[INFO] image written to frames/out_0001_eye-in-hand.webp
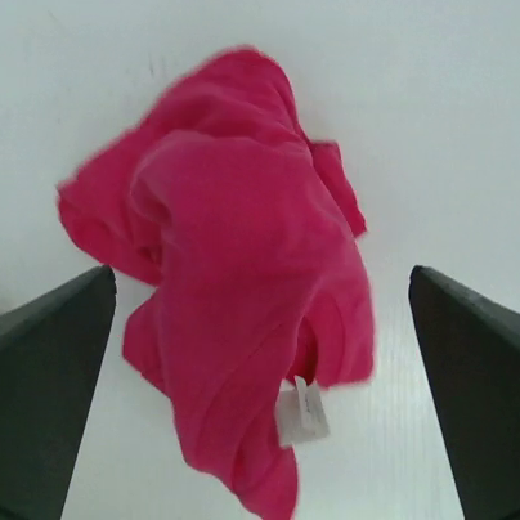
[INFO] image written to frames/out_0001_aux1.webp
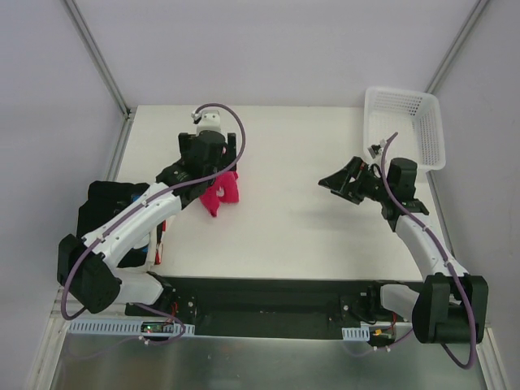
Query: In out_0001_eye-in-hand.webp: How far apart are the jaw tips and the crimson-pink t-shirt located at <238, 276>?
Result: The crimson-pink t-shirt located at <238, 276> is 85 mm away.
